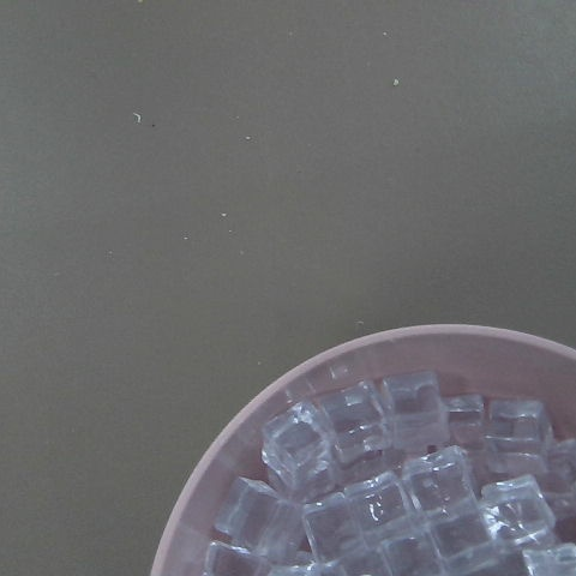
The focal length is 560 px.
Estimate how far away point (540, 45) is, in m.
0.323
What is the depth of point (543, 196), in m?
0.299
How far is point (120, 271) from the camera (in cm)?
31.0
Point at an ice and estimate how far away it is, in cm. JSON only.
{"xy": [261, 522], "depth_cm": 21.0}
